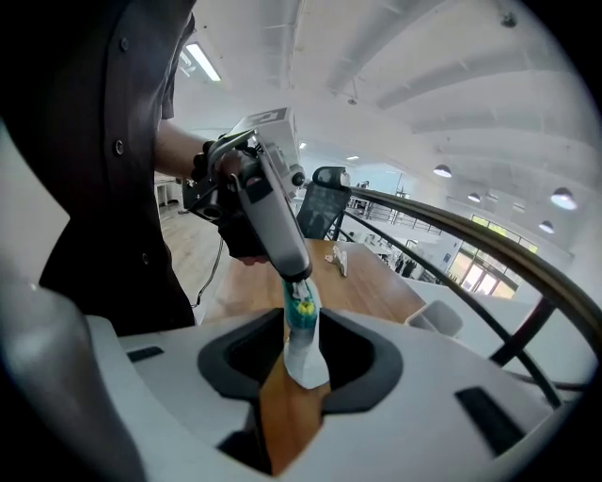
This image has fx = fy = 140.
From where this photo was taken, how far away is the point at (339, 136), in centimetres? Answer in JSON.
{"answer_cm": 371.8}
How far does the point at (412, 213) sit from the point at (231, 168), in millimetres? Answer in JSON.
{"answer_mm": 737}
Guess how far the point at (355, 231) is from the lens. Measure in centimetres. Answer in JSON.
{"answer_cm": 465.1}
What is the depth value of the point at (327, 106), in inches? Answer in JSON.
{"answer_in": 121.3}
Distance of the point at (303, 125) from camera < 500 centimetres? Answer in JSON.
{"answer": true}
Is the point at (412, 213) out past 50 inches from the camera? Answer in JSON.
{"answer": false}
